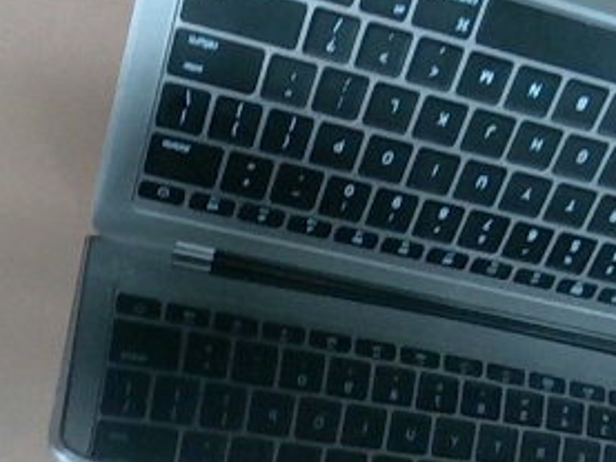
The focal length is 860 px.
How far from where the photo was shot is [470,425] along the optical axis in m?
0.331

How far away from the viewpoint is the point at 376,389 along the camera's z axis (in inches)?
12.75

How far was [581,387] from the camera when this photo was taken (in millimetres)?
359

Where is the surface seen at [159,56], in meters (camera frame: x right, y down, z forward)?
(-0.051, -0.058, 0.291)

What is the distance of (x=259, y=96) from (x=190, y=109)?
0.080 feet

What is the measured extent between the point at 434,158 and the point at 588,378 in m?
0.118

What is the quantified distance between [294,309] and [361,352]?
0.030m

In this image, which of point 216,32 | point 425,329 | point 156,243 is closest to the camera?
point 216,32

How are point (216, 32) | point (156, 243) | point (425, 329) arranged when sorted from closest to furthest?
1. point (216, 32)
2. point (156, 243)
3. point (425, 329)

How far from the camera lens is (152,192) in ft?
1.015

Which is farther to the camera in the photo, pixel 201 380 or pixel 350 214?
pixel 350 214

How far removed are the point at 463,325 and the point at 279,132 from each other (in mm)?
112

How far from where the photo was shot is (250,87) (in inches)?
11.80

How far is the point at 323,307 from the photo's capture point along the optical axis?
0.335 metres

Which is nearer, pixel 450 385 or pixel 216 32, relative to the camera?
pixel 216 32

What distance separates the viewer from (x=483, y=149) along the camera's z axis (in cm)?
32.4

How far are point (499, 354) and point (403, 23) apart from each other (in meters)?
0.137

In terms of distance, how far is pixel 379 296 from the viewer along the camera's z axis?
34.2cm

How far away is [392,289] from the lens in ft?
1.122

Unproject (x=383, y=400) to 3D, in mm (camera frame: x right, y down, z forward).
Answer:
(28, 64, 322)

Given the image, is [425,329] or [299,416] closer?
[299,416]

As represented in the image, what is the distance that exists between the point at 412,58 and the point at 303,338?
0.108 meters

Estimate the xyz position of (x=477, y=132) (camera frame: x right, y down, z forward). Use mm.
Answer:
(60, -35, 320)
